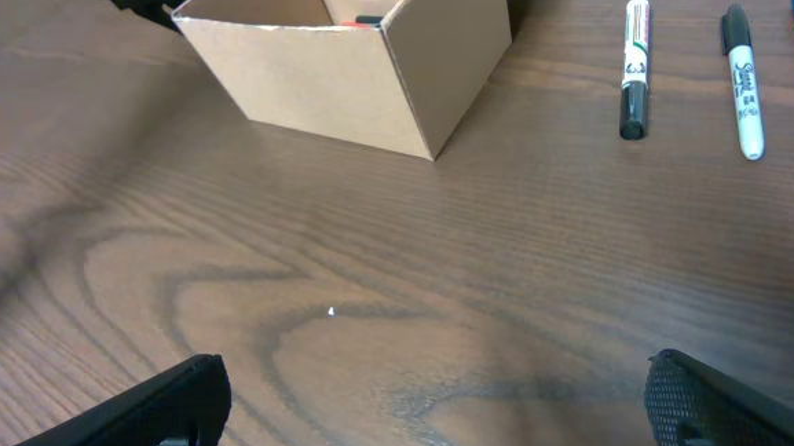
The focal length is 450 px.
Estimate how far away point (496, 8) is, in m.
0.32
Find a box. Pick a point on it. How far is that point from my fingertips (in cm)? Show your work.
Where the fingertips would meet: at (431, 386), depth: about 9.5 cm
Box: at (373, 86), depth: about 26.0 cm
Ahead = object depth - fingertip depth = 26.0 - 9.5 = 16.5 cm
Right of the fingertips: about -3.4 cm
Down from the fingertips: about -11.4 cm
Straight-line distance = sqrt(ahead^2 + right^2 + down^2) = sqrt(16.5^2 + (-3.4)^2 + (-11.4)^2) = 20.3 cm
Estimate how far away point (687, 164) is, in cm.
24.5
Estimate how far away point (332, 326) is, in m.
0.24
